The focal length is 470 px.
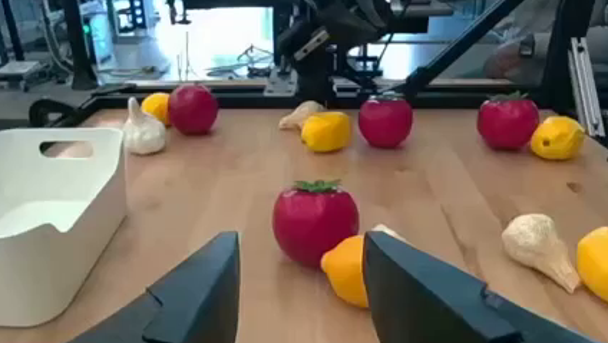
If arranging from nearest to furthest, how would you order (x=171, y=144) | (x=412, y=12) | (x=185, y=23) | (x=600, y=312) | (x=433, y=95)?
(x=600, y=312) → (x=171, y=144) → (x=433, y=95) → (x=412, y=12) → (x=185, y=23)

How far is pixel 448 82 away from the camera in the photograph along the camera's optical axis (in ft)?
2.632

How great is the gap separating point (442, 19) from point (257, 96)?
0.902m

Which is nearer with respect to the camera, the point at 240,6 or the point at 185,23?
the point at 240,6

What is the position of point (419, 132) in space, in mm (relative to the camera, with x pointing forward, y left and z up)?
(659, -156, 53)

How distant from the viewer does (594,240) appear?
0.356 m

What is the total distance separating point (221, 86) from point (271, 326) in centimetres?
57.6

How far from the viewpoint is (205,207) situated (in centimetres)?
47.2

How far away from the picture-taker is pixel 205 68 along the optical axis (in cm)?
409.4

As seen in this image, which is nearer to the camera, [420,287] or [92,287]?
[420,287]

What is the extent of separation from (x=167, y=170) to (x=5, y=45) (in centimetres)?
475.6

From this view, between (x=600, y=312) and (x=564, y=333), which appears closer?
(x=564, y=333)

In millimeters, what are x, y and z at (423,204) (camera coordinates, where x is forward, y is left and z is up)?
(479, -118, -33)

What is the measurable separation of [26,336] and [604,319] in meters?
0.402

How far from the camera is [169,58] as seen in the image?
4683 millimetres

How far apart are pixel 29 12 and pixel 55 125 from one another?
4.775 m

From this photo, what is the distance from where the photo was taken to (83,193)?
18.32 inches

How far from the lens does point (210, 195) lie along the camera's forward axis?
1.621ft

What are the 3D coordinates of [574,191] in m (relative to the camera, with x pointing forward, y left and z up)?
(0.502, -0.276, -0.021)

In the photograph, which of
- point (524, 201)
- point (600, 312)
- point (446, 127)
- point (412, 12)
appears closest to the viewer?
point (600, 312)

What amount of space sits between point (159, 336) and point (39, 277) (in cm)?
29.4

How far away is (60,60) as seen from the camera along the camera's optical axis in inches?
171.61

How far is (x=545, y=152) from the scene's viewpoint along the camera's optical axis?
1.845 feet
